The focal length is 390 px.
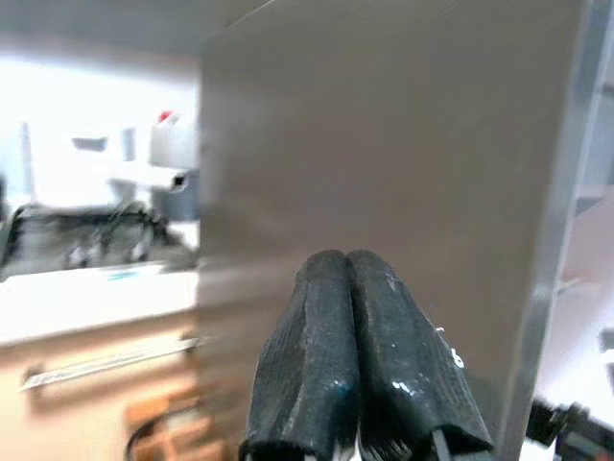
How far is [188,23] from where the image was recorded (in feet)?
3.120

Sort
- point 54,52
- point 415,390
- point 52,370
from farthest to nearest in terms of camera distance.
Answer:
point 54,52 > point 52,370 > point 415,390

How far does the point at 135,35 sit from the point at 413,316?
1.043 metres

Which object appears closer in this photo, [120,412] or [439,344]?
[439,344]

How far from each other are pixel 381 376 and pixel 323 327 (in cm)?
1.2

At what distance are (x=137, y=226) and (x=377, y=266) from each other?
81.9 centimetres

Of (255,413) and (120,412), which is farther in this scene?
(120,412)

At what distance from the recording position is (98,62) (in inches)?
34.56

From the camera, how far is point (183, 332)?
0.592 m

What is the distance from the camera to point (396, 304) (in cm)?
7.0

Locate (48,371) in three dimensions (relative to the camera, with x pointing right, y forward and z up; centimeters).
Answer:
(-32.2, 47.9, -17.4)

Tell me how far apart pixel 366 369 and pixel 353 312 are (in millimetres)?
12

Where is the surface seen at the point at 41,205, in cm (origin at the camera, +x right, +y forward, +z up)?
(-57.1, 82.9, 5.2)

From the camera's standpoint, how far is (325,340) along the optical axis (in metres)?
0.061

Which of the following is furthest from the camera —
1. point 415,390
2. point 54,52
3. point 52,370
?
point 54,52

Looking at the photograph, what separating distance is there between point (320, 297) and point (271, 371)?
0.051ft

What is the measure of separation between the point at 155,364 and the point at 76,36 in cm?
74.6

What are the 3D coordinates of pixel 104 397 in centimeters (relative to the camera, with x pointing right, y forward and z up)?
(-26.9, 50.7, -21.8)

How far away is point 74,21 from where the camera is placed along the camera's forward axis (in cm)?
85.1

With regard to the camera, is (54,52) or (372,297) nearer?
(372,297)

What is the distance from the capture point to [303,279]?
0.082 m

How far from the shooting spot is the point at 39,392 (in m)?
0.471

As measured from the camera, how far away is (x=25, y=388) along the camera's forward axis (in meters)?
0.463
